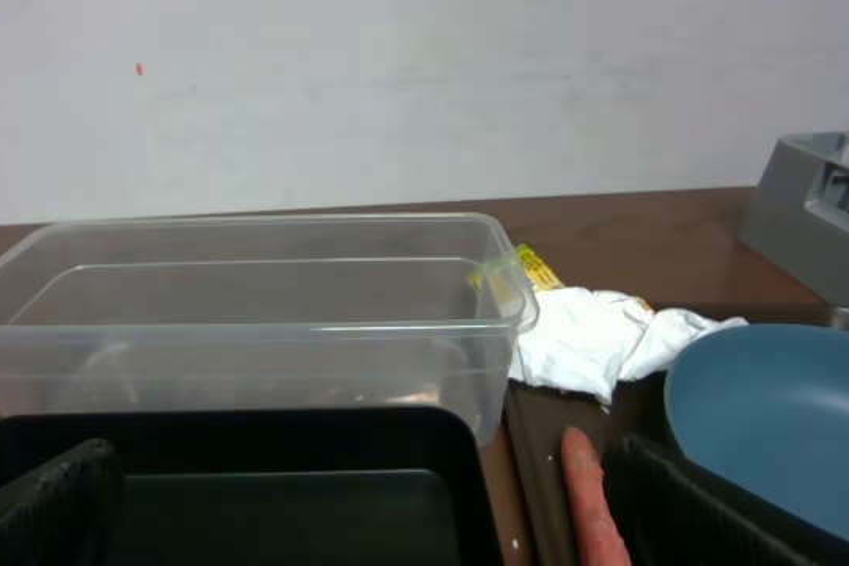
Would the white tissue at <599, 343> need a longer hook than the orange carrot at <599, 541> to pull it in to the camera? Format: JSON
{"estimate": "yes"}
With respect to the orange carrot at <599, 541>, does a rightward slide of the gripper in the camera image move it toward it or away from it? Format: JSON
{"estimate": "toward it"}
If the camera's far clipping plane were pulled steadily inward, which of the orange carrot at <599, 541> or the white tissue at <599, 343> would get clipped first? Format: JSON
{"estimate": "the white tissue"}
